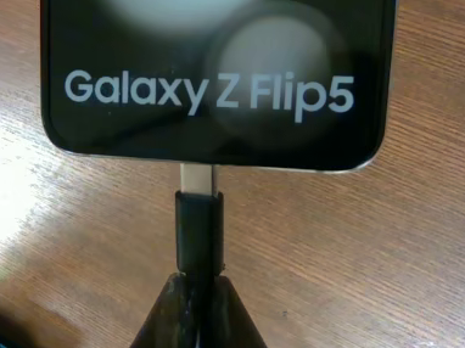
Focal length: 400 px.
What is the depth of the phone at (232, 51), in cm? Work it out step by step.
Real span ≈ 6.8 cm
Edge pixels: (41, 51), (391, 51)
Span in pixels = 391 - 41 = 350 px
Distance = focal length · real span / span in pixels = 400 · 6.8 / 350 = 7.8 cm
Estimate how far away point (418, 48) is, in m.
0.203
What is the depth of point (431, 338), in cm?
21.6
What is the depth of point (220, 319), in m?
0.069
